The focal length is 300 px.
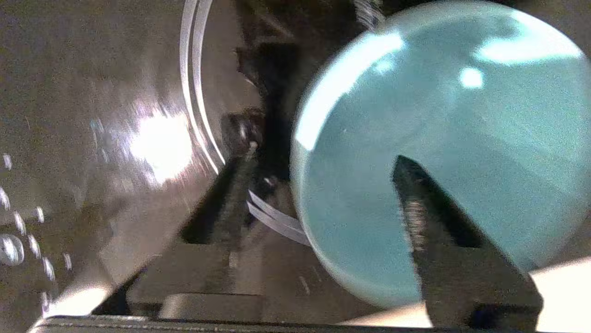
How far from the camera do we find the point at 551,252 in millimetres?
211

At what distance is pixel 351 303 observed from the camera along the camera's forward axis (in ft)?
0.710

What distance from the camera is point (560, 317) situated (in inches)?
8.77
